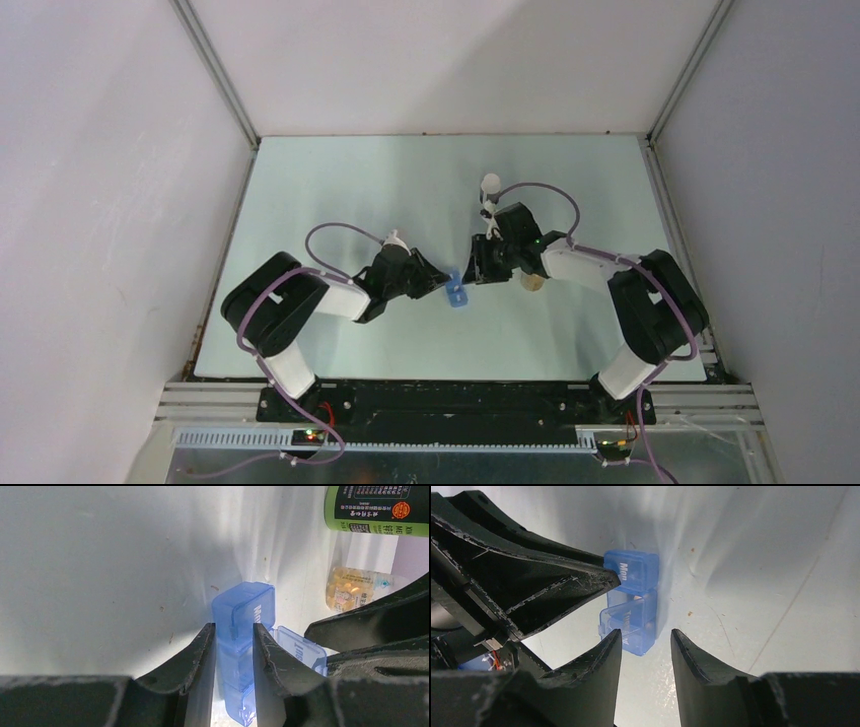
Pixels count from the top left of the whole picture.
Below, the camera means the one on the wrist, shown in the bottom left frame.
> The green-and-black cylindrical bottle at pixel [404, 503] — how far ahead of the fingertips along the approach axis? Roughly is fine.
0.10 meters.
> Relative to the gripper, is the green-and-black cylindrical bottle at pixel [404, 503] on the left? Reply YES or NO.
NO.
